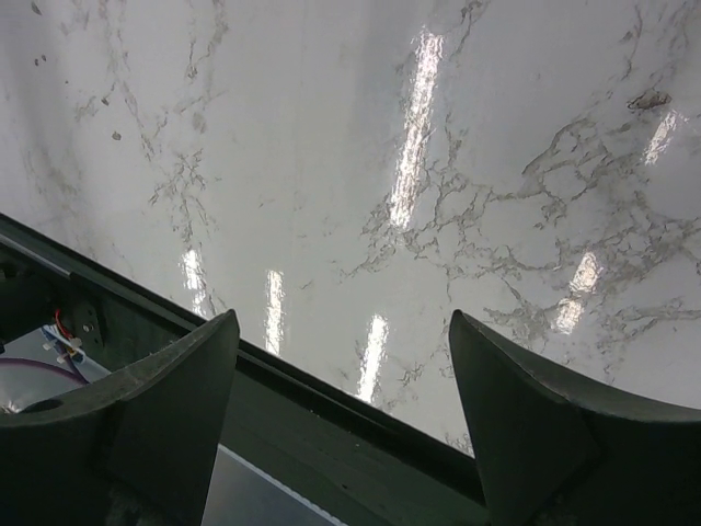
Query: camera to pixel (303, 32) distance pls
A rough figure will do.
Result: ~220 mm
Query: How far into the scene is pixel (579, 504), counting from the camera? A rough figure will do.
Result: ~69 mm
Query: How far from the camera would you say pixel (401, 150) is? A rough figure will do.
Result: ~220 mm
Query: Pixel (19, 249) closer than pixel (121, 395)? Answer yes or no.
Result: no
